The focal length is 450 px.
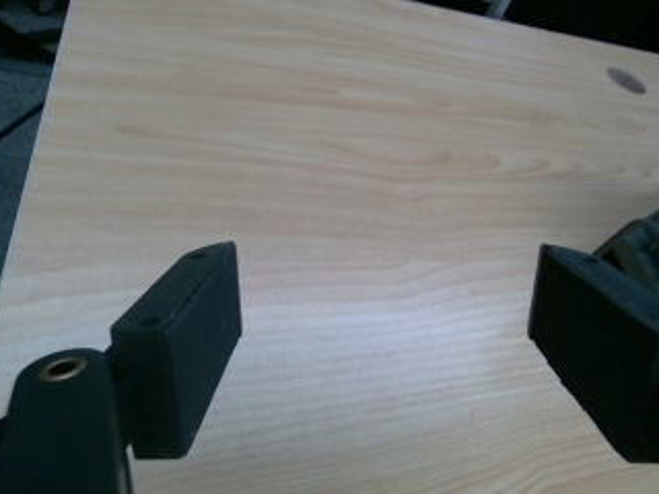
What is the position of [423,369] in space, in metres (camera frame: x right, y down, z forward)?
(0.045, 0.059, 0.214)

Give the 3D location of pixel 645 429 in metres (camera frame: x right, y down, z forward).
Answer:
(0.049, 0.028, 0.067)

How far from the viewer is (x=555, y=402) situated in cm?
22.2

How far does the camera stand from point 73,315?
0.186 m

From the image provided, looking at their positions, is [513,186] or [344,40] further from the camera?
[344,40]

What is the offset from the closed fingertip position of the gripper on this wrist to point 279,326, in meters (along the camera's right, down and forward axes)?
(-0.037, 0.029, 0.095)

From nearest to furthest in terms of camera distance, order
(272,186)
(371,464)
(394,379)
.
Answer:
(371,464), (394,379), (272,186)

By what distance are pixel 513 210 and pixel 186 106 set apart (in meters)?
0.224

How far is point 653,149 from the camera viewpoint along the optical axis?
0.413 meters

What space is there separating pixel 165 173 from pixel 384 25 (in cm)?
27.6

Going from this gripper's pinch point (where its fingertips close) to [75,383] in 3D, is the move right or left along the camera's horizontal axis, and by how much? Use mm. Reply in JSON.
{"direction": "left", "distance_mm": 47}

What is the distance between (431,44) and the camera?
416 millimetres

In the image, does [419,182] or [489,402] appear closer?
[489,402]

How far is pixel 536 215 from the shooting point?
0.305m

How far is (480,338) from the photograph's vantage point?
0.233 metres

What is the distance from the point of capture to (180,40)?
0.316 m

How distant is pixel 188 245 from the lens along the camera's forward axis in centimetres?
22.0

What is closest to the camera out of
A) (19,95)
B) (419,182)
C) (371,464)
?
(371,464)

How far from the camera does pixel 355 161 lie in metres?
0.288

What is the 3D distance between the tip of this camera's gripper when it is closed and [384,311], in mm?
118

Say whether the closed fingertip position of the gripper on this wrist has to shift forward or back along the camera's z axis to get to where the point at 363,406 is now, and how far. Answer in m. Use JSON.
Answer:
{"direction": "forward", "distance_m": 0.083}

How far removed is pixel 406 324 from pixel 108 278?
0.142 m

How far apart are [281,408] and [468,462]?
8.6 centimetres

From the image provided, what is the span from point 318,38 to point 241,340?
273mm

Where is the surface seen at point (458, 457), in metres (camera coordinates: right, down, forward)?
(0.057, 0.093, 0.193)

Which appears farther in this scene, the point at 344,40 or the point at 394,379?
the point at 344,40

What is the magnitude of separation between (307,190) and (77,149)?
12.3cm
